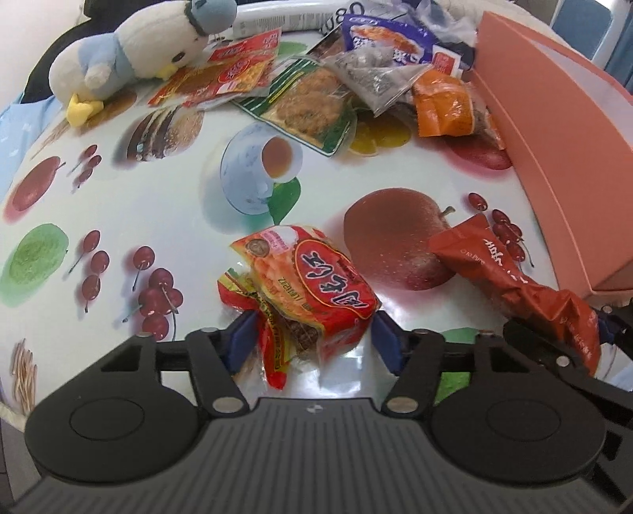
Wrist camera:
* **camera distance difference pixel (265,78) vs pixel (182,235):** 9 centimeters
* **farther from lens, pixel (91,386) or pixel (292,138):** Pixel (292,138)
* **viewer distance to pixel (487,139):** 25 centimeters
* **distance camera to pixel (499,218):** 21 centimeters
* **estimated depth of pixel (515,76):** 21 centimeters
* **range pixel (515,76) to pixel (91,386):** 37 centimeters
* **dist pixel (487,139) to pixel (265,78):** 24 centimeters
